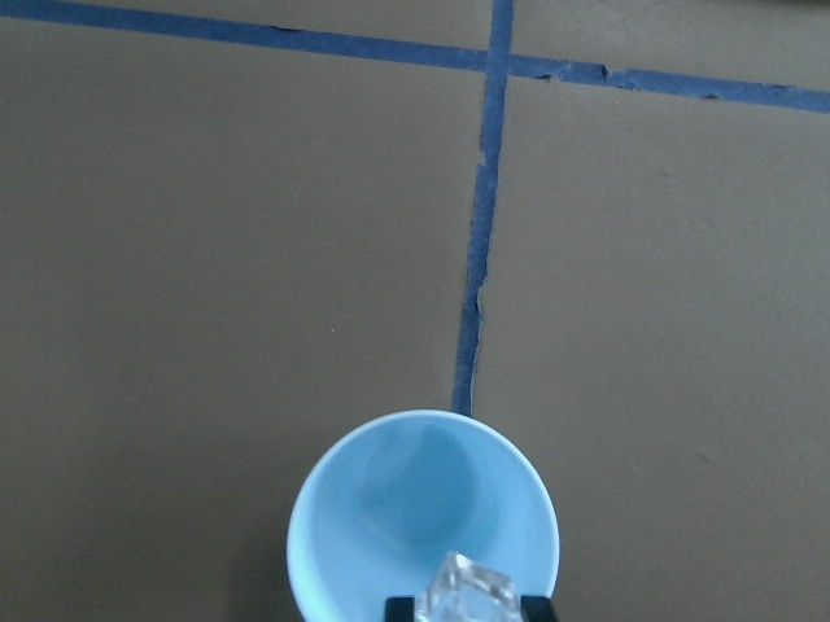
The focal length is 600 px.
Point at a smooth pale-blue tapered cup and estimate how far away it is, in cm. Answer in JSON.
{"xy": [391, 518], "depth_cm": 24.7}
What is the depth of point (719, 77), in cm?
26.9
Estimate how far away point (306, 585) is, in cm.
17.7
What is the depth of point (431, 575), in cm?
23.7
